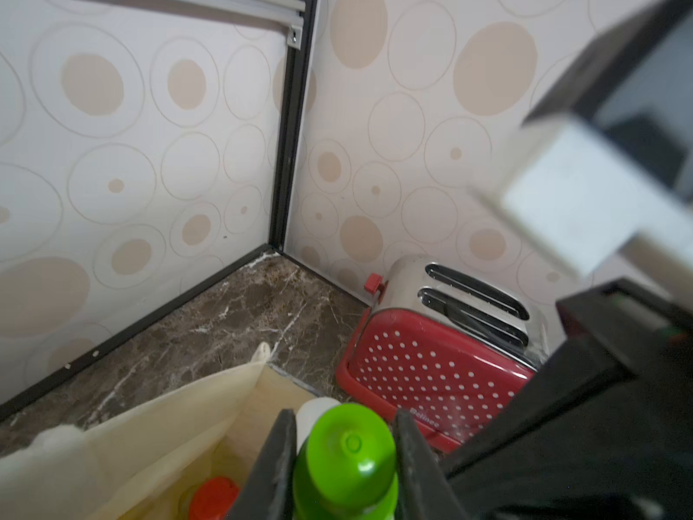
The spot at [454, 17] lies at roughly 40 cm from the camera.
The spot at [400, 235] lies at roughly 59 cm from the camera.
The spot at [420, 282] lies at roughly 41 cm from the camera.
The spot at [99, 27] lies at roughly 29 cm from the camera.
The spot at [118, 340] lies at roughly 45 cm from the camera.
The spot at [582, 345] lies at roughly 10 cm from the camera.
